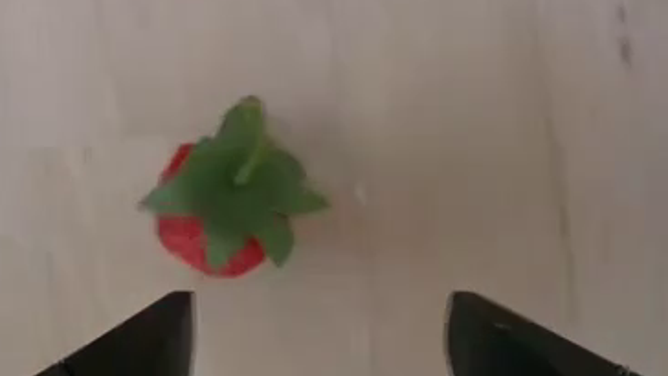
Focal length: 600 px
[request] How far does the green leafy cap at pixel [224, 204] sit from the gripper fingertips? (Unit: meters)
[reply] 0.035 m
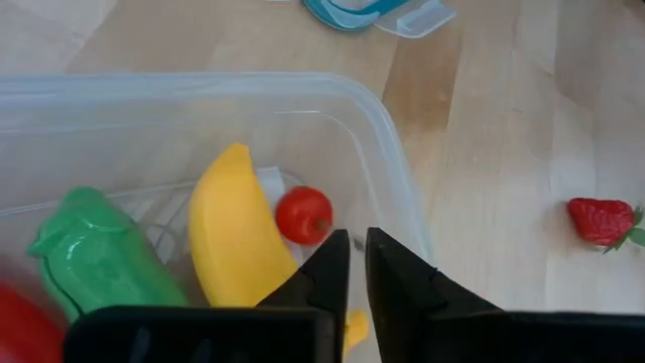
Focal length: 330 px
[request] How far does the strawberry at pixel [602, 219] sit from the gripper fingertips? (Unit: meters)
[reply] 0.201 m
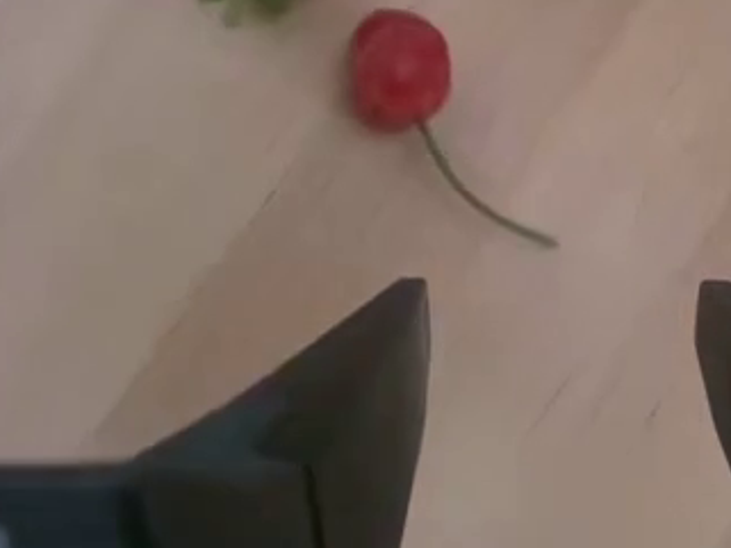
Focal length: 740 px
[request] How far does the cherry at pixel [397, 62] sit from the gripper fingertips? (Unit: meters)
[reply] 0.070 m
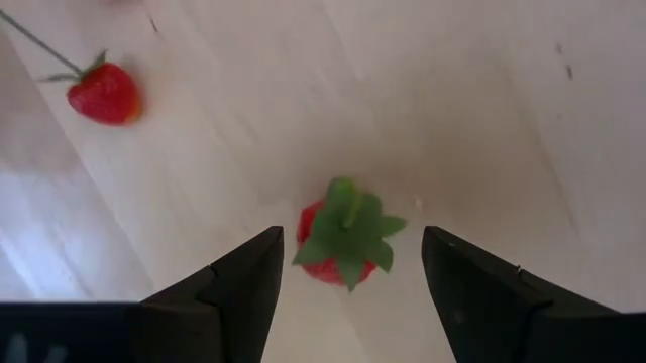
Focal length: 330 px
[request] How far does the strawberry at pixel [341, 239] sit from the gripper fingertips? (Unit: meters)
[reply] 0.008 m
